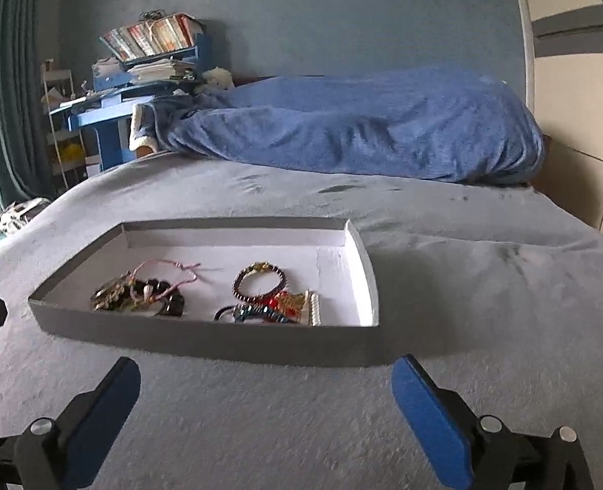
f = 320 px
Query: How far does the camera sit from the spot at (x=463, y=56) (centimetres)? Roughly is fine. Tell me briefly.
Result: That's 140 cm.
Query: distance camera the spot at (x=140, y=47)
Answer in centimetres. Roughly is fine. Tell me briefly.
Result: 139 cm or so.
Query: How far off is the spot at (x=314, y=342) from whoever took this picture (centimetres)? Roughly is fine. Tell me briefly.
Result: Its depth is about 19 cm.
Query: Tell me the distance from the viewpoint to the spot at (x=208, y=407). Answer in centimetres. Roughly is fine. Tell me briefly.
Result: Estimated at 17 cm.
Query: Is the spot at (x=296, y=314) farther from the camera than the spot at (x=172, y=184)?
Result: No
